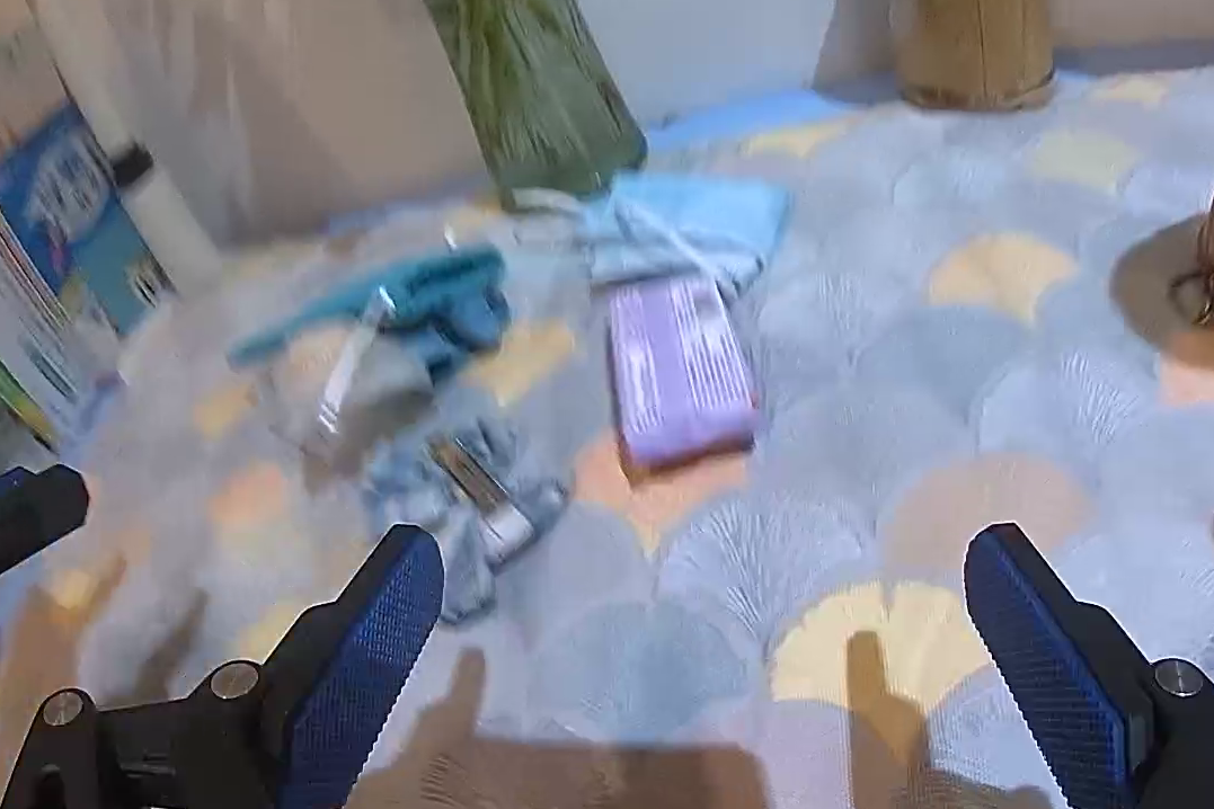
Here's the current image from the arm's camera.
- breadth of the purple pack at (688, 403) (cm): 4.2
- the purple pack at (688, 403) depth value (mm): 206
